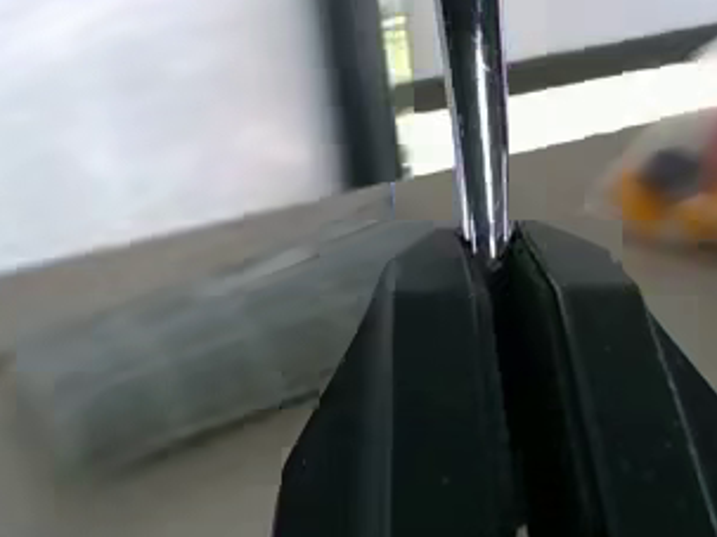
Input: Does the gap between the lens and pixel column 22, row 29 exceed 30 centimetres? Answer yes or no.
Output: Yes.
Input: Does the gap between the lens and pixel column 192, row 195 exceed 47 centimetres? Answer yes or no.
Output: Yes.
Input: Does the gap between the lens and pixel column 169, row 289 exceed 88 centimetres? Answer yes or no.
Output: No.
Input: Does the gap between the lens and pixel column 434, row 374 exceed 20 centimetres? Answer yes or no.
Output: No.
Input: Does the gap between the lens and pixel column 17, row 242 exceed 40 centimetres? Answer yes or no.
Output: Yes.
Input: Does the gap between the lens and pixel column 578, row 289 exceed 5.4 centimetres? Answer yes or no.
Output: Yes.
